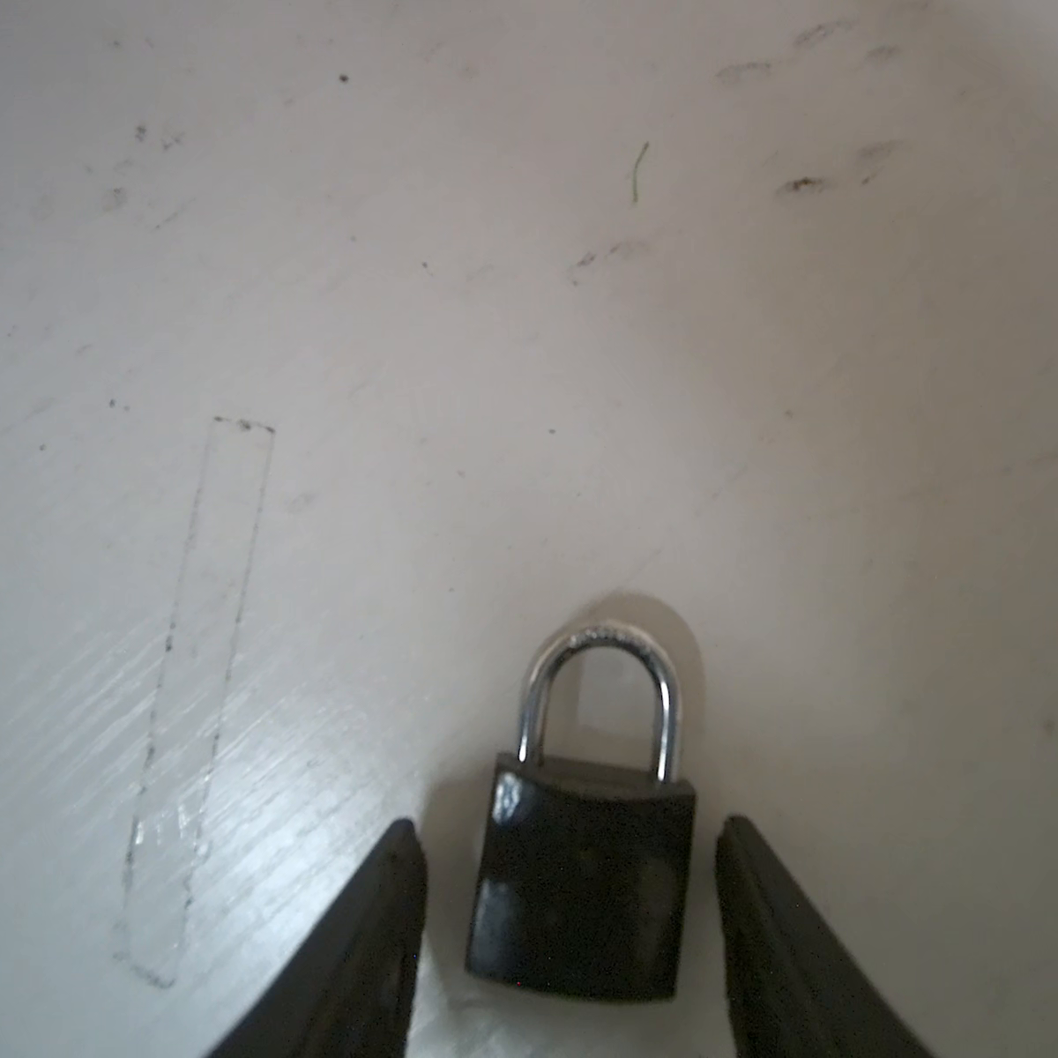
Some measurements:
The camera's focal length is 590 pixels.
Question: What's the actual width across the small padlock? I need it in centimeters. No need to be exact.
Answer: 3

